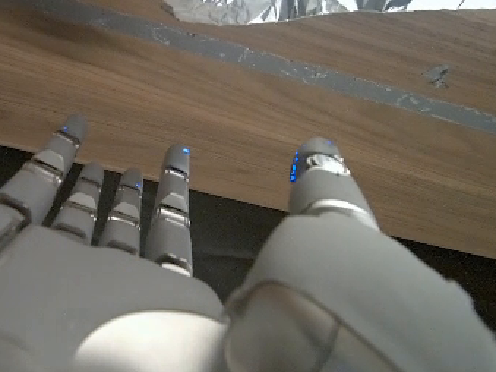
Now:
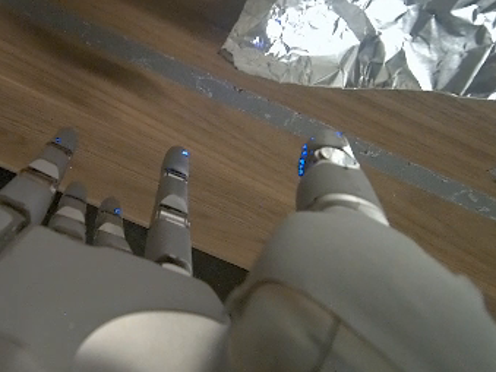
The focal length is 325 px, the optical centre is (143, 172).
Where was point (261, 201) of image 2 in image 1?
[232, 134]
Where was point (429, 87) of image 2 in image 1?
[354, 7]
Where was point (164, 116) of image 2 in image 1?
[129, 70]
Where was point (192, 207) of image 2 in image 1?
hidden
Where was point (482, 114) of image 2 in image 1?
[407, 24]
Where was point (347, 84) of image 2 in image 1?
[280, 17]
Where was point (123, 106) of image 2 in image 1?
[90, 66]
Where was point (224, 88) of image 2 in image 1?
[178, 35]
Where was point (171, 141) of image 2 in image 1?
[141, 92]
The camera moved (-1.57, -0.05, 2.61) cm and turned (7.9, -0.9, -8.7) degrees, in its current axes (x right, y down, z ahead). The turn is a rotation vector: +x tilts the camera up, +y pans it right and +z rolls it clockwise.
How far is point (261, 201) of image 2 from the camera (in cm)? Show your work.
In image 1: (232, 134)
Lens distortion: small
Corrected for the turn = (232, 134) rotated by (-7.9, 0.9, 8.7) degrees = (238, 193)
Parallax in x = 238 − 261 = -23 px
Pixels from centre = 238 − 143 = 95 px
Depth = (focal length × move right − pixels from centre × move ahead) / parallax = (325 × (-1.57) − 95 × 2.61) / (-23) = (-510.25 − 247.95) / (-23) = -758.2 / (-23) = 33.0 cm
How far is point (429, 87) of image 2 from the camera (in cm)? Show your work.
In image 1: (354, 7)
Lens distortion: small, but non-square pixels can throw off triangulation
Depth ≈ 17.9 cm
